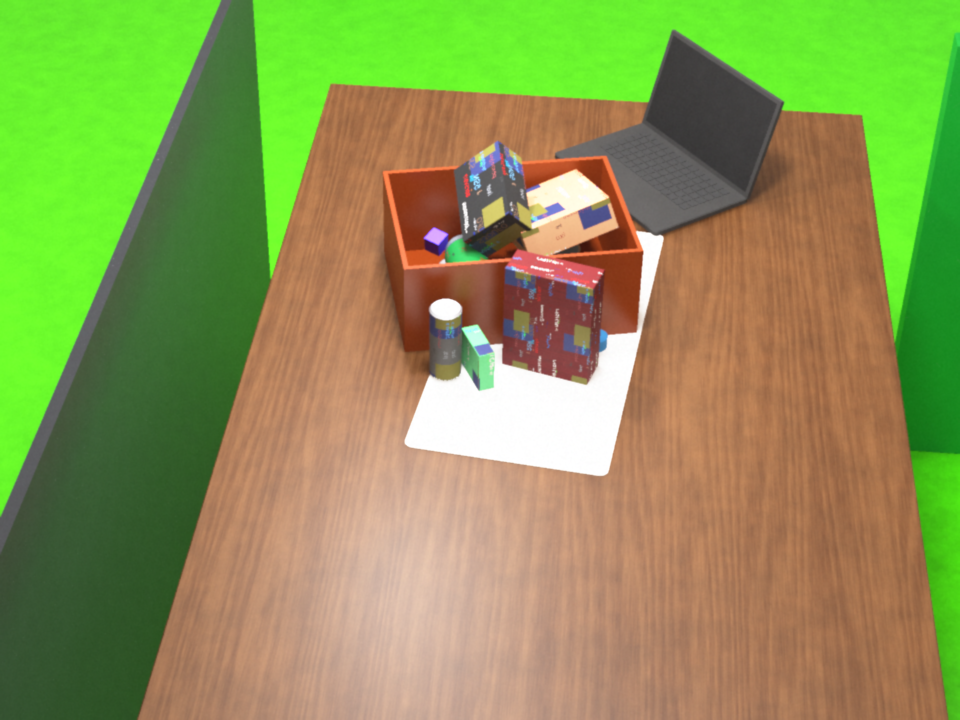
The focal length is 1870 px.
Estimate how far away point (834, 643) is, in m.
2.638
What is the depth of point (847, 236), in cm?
344.7
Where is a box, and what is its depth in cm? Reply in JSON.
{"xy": [478, 358], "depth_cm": 302.6}
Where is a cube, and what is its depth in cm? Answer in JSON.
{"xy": [436, 241], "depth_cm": 320.2}
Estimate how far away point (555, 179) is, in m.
3.313
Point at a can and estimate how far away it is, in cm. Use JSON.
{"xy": [445, 340], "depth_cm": 302.9}
